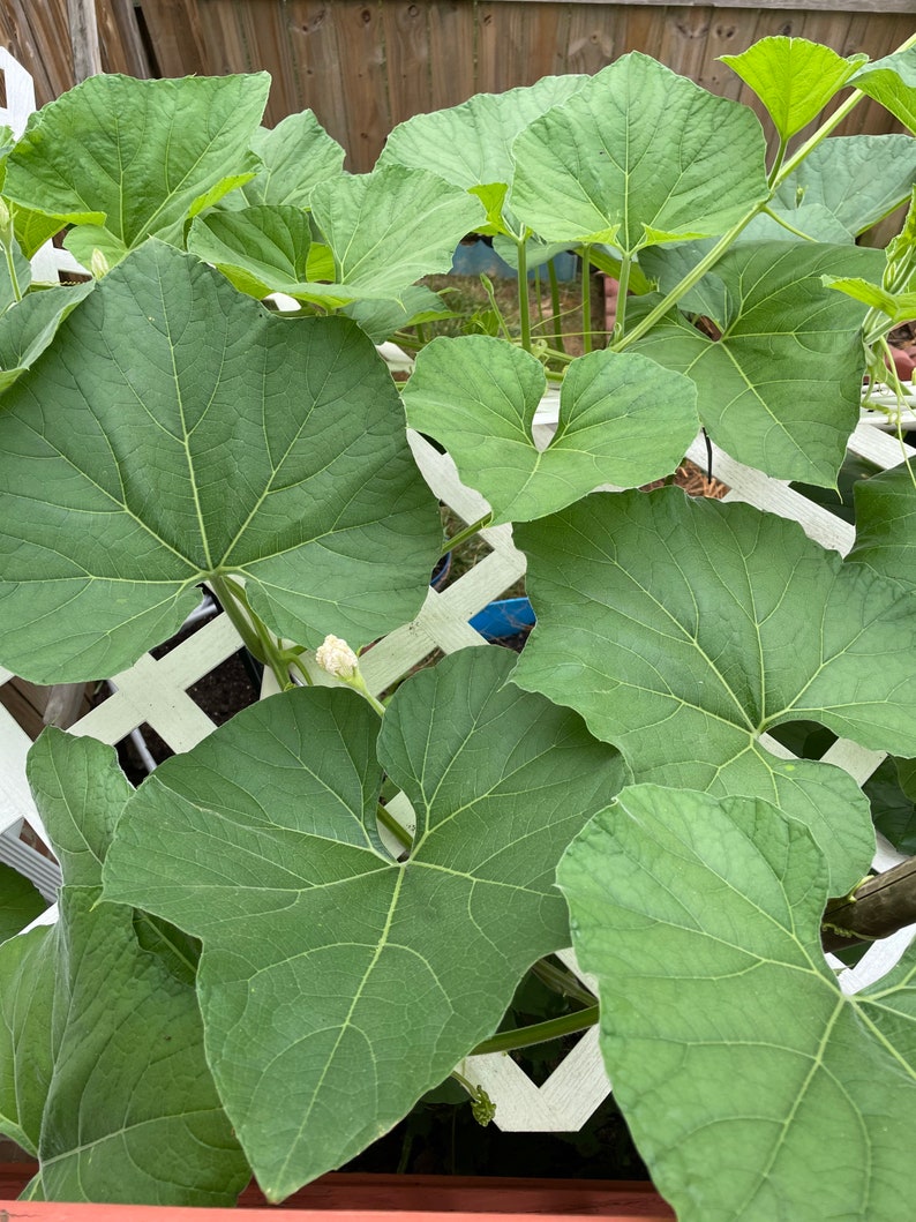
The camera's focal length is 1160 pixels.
The large green leaf at x=359, y=916 lies at roughly 0.58 metres from the camera.
The large green leaf at x=359, y=916 measures 0.26 metres across.
From the lens, the blue plastic container at x=500, y=267 is about 2.27 metres away.
